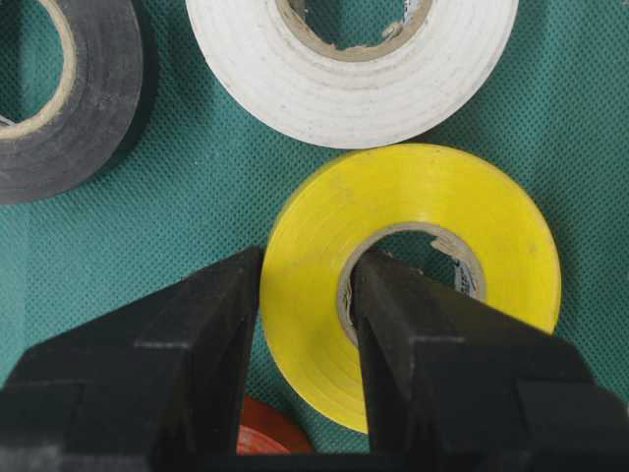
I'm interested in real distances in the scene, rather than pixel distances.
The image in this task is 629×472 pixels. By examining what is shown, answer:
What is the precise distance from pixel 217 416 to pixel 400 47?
8.8 centimetres

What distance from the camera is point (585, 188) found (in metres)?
0.167

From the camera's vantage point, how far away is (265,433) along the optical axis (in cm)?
15.9

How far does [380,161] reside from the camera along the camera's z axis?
0.474 ft

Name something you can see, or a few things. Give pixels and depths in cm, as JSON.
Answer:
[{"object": "glossy yellow tape", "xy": [432, 191], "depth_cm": 14.6}]

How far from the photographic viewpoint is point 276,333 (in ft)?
0.493

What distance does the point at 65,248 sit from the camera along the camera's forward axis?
0.540 ft

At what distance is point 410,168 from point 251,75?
41 mm

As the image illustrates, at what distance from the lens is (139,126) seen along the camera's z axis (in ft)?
0.499

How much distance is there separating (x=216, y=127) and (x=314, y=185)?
0.110ft

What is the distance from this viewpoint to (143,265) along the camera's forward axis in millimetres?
166

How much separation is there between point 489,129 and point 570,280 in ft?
0.152

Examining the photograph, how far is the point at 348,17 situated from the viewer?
157 mm

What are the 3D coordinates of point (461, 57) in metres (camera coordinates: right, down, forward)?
(0.033, -0.042, 0.142)

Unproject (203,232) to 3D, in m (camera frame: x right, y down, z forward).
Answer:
(-0.028, -0.003, 0.165)

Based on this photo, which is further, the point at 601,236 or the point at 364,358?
the point at 601,236

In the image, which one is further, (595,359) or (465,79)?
(595,359)

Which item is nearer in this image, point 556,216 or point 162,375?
point 162,375
